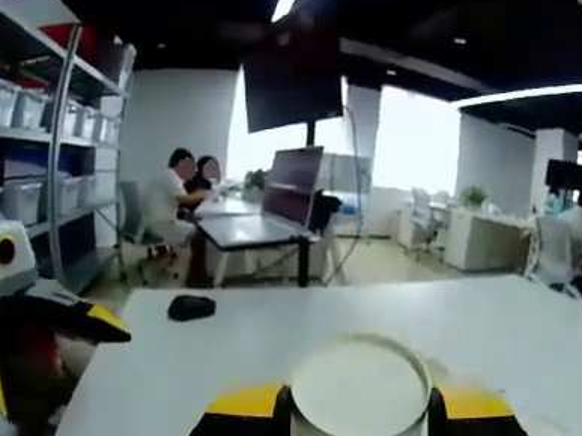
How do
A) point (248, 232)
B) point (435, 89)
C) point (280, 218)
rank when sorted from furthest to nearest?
point (435, 89) → point (280, 218) → point (248, 232)

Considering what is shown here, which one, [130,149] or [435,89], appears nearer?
[130,149]

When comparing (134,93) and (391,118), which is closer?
(134,93)

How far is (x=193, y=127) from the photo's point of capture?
14.817 feet

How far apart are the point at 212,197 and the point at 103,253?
1.471 metres

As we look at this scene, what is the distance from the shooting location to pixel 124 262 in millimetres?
3412

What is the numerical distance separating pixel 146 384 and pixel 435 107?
5.892m

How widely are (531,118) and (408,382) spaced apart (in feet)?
22.146

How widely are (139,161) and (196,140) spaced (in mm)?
938

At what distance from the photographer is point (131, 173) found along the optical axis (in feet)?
14.337

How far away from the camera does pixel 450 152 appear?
16.928 feet

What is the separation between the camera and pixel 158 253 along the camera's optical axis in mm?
3313

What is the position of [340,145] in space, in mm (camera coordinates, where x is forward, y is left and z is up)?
(4948, -762, 1169)

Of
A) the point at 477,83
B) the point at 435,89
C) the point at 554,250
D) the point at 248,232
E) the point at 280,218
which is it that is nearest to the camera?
the point at 248,232

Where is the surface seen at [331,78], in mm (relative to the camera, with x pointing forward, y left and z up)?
(707, -84, 333)

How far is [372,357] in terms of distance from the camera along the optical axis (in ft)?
0.363

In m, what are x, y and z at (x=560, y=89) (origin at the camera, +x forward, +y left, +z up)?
(2.834, -3.398, 1.854)

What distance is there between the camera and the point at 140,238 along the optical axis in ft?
9.295

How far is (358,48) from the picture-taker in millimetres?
3901

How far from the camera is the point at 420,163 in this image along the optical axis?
16.753 feet

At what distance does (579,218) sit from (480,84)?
324.9 centimetres

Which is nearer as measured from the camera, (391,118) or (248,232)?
(248,232)

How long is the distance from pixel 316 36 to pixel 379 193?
4.559 meters
